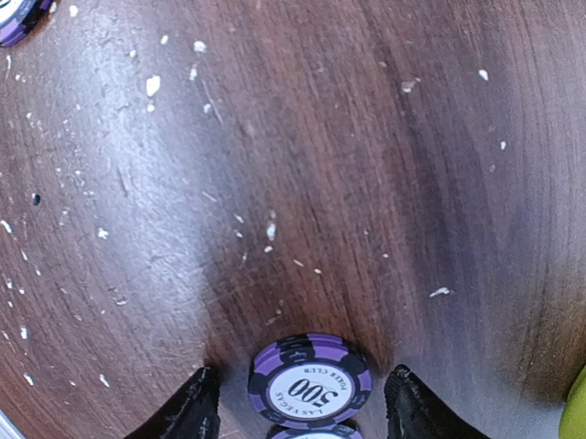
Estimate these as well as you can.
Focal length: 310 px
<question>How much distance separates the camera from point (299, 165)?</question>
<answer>Roughly 77 millimetres.</answer>
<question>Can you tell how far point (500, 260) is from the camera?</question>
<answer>The depth is 87 millimetres.</answer>
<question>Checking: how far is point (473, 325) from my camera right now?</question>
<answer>The depth is 93 millimetres.</answer>
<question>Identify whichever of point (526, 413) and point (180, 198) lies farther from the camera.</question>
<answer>Point (526, 413) is the more distant one.</answer>
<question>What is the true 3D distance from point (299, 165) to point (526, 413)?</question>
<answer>I get 177 millimetres.</answer>
